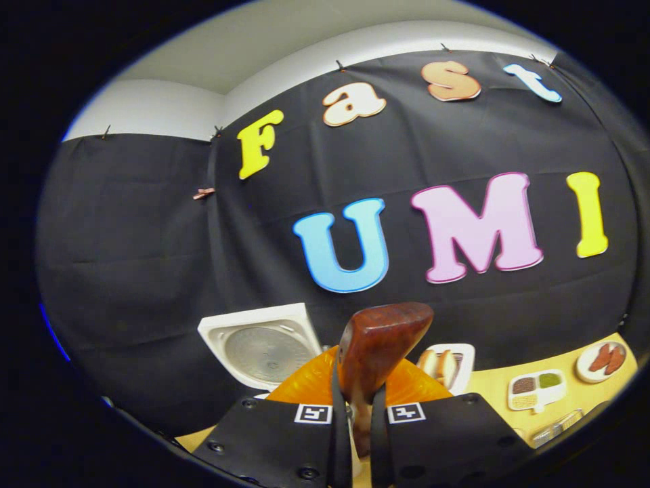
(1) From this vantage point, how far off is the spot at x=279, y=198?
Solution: approx. 80.8 centimeters
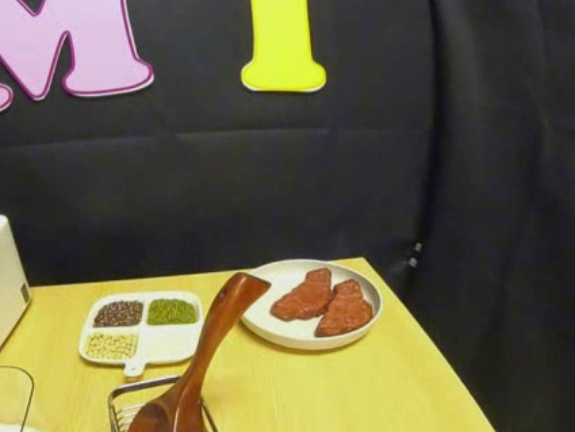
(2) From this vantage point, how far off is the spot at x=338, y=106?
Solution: approx. 82.5 centimeters
